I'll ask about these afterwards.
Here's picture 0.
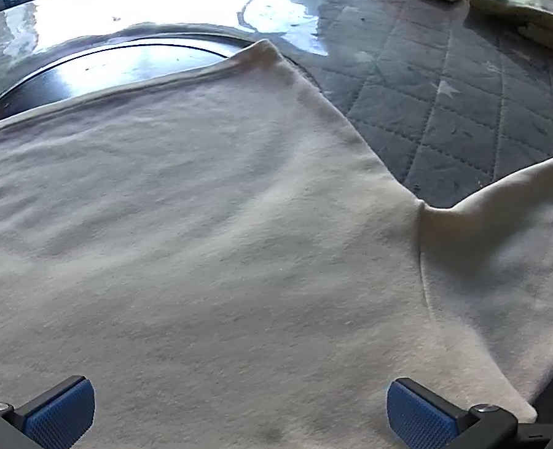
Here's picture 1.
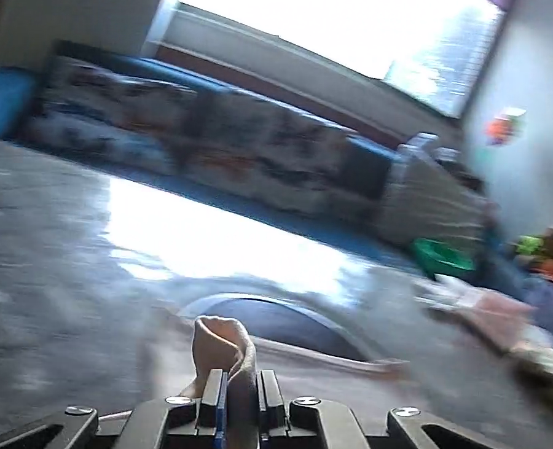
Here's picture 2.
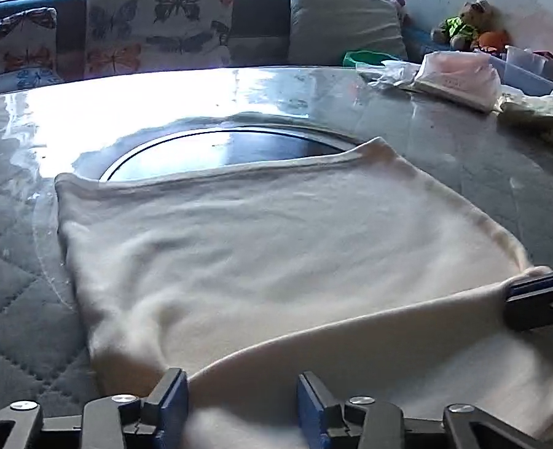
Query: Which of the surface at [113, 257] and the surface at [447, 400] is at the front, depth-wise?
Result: Comparing the surface at [113, 257] with the surface at [447, 400], the nearer to the camera is the surface at [447, 400].
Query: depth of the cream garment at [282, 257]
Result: The distance from the camera to the cream garment at [282, 257] is 0.268 meters.
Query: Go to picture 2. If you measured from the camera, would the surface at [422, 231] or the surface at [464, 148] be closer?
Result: In the comparison between the surface at [422, 231] and the surface at [464, 148], the closer to the camera is the surface at [422, 231].
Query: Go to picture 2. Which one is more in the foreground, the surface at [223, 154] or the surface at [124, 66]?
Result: Of the surface at [223, 154] and the surface at [124, 66], nearest the camera position is the surface at [223, 154].
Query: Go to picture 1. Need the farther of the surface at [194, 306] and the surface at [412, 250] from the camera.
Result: Seen from the camera, of the surface at [194, 306] and the surface at [412, 250] the further one is the surface at [412, 250].
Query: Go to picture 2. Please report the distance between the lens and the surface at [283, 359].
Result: The surface at [283, 359] is at a depth of 0.166 meters.
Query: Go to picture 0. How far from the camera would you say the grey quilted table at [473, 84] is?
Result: From where the picture was taken, the grey quilted table at [473, 84] is about 0.347 meters away.
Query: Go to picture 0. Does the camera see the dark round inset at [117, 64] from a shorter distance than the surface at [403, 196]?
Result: no
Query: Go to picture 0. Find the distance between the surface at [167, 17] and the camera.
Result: The camera sees the surface at [167, 17] at a depth of 0.417 meters.
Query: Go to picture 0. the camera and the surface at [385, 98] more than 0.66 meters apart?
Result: no
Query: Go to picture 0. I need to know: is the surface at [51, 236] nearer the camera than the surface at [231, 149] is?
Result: yes
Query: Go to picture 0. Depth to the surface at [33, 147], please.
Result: The surface at [33, 147] lies at roughly 0.271 meters from the camera.
